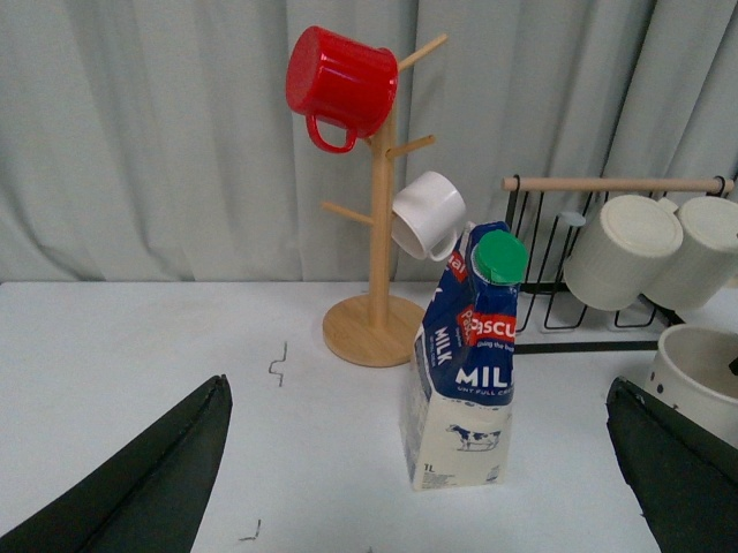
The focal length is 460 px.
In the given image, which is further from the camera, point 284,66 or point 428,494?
point 284,66

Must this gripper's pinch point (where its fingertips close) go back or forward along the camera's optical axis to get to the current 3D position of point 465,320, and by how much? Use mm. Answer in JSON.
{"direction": "forward", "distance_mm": 201}

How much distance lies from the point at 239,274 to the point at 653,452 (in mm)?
585

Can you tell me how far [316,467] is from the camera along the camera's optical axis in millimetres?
383

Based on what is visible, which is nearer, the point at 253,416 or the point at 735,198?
the point at 253,416

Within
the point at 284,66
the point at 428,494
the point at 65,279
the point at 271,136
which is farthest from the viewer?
the point at 65,279

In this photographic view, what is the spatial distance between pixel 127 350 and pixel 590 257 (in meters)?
0.502

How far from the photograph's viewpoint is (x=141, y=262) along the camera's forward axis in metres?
0.599

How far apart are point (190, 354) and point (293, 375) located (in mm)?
121

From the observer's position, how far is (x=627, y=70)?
491mm

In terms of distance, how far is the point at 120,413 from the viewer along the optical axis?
1.418 ft

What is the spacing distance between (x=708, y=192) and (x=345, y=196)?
400 mm

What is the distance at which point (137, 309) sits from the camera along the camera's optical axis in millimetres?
576

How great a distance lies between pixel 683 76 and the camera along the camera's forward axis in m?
0.472

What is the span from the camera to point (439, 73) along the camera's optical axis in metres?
0.459

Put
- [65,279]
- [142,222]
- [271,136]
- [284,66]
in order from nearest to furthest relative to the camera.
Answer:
[284,66] < [271,136] < [142,222] < [65,279]

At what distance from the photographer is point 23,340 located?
51.9cm

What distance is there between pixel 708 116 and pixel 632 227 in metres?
0.196

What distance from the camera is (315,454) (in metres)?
0.395

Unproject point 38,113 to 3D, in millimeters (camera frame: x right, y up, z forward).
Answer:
(-339, 175, 468)

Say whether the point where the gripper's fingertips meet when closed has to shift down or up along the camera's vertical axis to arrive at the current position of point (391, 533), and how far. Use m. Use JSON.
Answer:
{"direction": "down", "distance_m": 0.162}

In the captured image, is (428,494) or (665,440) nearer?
(665,440)

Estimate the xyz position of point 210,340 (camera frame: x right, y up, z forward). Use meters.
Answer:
(-0.182, -0.065, 0.526)

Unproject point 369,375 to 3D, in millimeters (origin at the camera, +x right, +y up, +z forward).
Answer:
(1, -95, 482)

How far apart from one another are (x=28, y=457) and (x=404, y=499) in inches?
12.53

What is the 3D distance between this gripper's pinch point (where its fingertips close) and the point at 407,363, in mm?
403

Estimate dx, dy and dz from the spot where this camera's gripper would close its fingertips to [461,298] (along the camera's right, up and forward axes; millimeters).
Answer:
(56, 11, 221)
